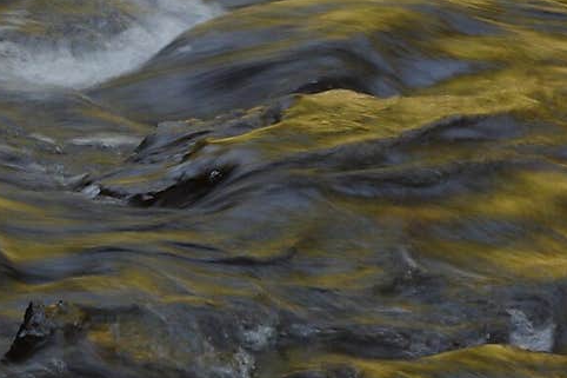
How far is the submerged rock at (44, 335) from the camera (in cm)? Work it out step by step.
Opposite edges: (2, 357), (86, 321)
Physical size ≈ 16.7 cm
Size in the image = √((86 − 2)² + (357 − 321)²) = 91 px
Focal length ≈ 1550 px
Depth = focal length × physical size / size in the image = 1550 × 16.7 / 91 = 284.5 cm
